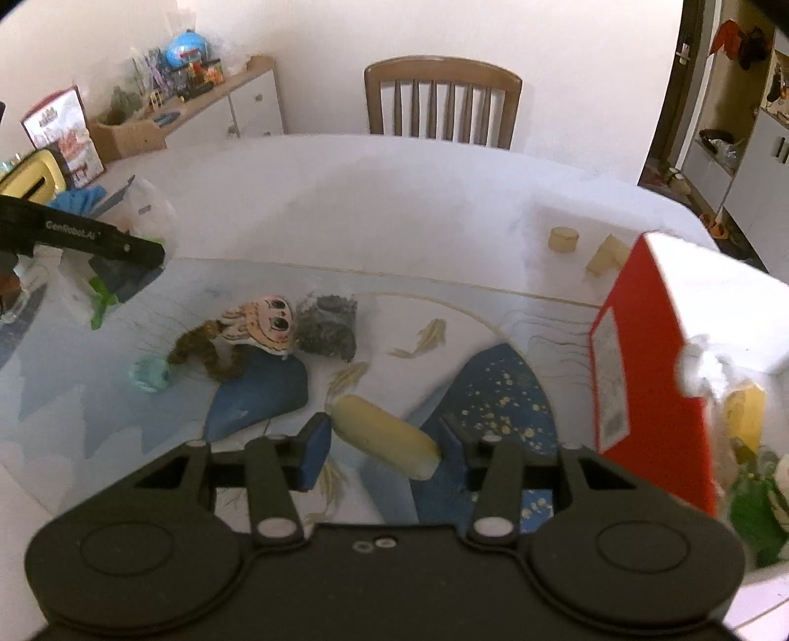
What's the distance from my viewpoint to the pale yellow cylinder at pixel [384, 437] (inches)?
The depth is 5.3 in.
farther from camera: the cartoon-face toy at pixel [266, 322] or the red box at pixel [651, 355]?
The cartoon-face toy sits farther back.
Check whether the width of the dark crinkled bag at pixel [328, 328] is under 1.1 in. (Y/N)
N
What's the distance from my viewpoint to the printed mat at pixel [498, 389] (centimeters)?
About 24.9 cm.
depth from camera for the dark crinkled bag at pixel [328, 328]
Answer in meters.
I'd say 0.252 m.
